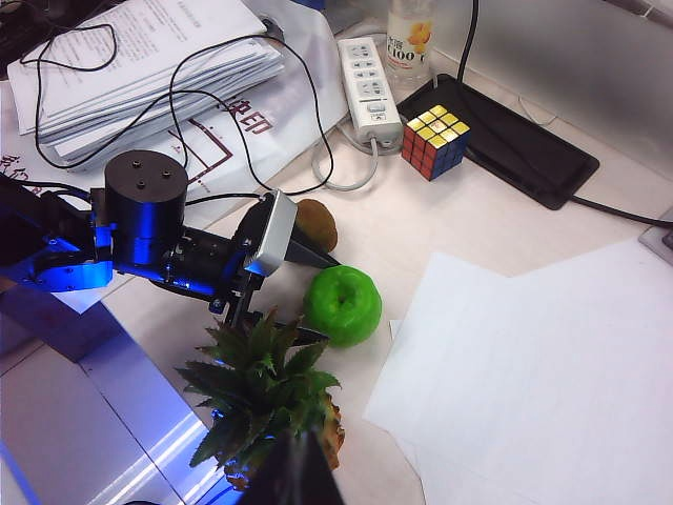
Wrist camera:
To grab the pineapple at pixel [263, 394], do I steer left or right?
left

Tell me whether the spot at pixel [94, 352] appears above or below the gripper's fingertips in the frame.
above

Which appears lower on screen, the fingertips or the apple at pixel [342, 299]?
the fingertips

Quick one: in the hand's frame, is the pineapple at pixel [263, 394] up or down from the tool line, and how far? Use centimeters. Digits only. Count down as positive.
14.0

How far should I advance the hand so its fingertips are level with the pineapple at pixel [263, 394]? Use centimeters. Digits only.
13.6

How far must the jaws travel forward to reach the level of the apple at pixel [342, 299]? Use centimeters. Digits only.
30.6

